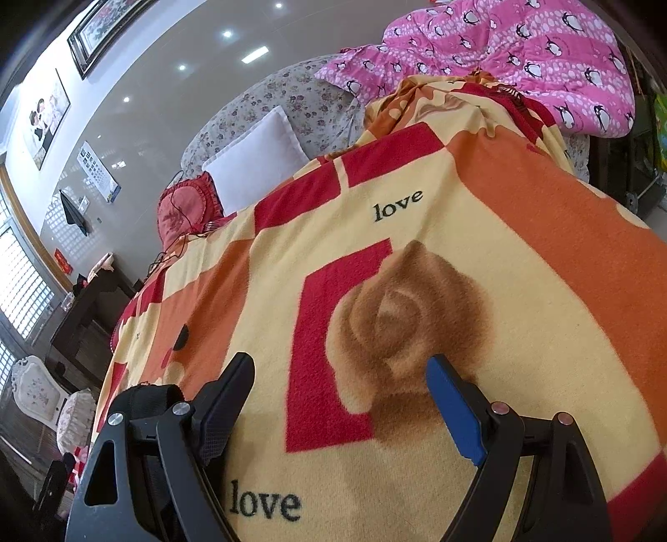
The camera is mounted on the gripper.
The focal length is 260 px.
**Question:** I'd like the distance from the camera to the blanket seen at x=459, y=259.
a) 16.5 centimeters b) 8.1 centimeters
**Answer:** a

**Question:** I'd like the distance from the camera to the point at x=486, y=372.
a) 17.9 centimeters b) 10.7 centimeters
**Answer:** b

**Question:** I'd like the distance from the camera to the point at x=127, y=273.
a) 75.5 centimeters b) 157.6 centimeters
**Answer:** b

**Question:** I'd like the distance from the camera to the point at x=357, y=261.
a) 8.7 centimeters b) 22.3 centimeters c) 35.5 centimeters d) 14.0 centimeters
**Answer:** b

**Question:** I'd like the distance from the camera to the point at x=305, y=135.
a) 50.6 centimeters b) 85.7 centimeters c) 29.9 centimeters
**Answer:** b

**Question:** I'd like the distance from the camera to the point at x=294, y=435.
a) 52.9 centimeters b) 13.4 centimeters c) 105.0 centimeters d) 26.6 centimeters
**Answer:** b

